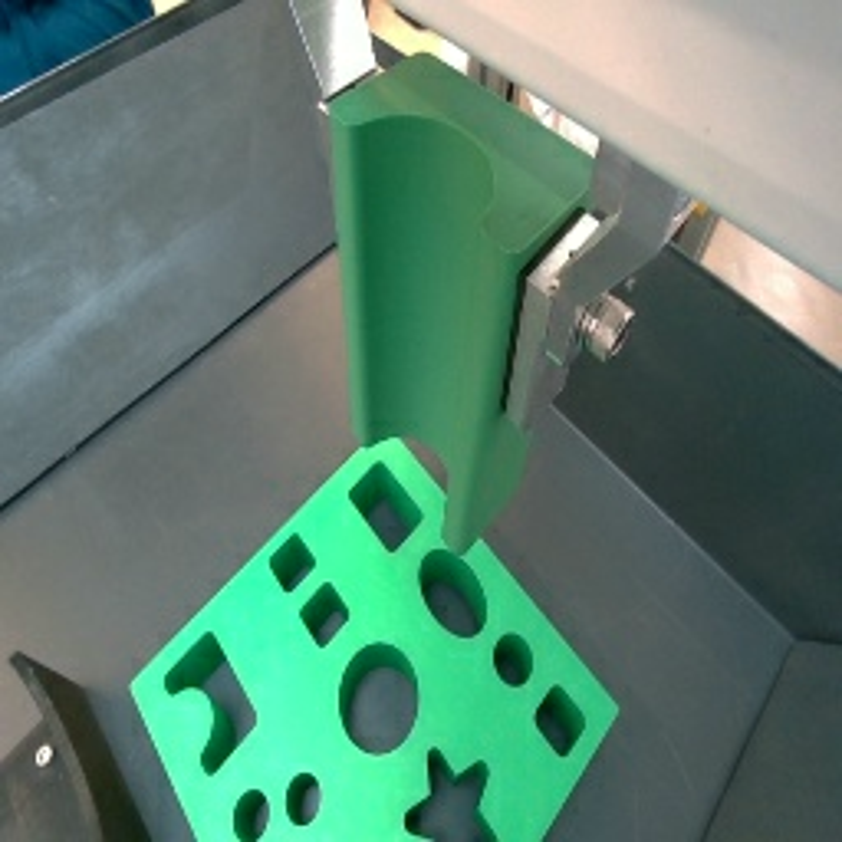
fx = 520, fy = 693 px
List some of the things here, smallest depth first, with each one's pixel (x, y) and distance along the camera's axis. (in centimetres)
green shape sorting board: [445, 192]; 13.4 cm
green shape sorting board: [353, 662]; 35.3 cm

